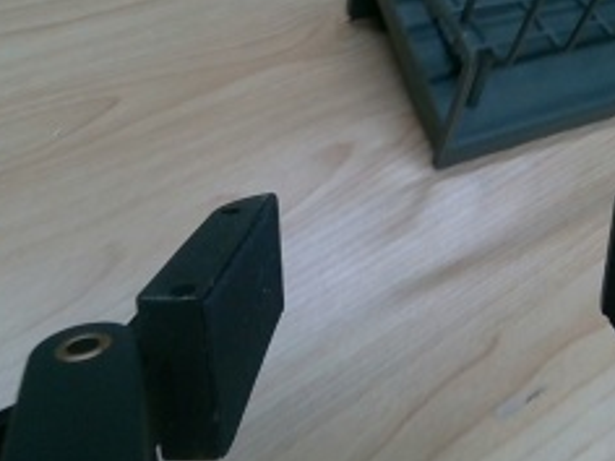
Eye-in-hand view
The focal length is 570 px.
**Can you tell me whether the point at 168,251 or the point at 152,74 is closer to the camera? Use a full sentence.**
Between the point at 168,251 and the point at 152,74, the one closer to the camera is the point at 168,251.

**The point at 381,181 and the point at 74,69: distance (inches)? Round it. Use a full sentence.**
A string stretched from the point at 381,181 to the point at 74,69 would measure 5 inches.

**The point at 74,69 is how far from the camera (inches)? Round it. Use a full sentence.**
The distance between the lens and the point at 74,69 is 9 inches.

**what is distance of the point at 69,53 to the camera
[inches] Round it. Use a full sentence.**
The camera is separated from the point at 69,53 by 10 inches.

**What's the camera's distance to the point at 66,110 (inches)? Round it. Tell me briefly.**
The camera depth at the point at 66,110 is 9 inches.

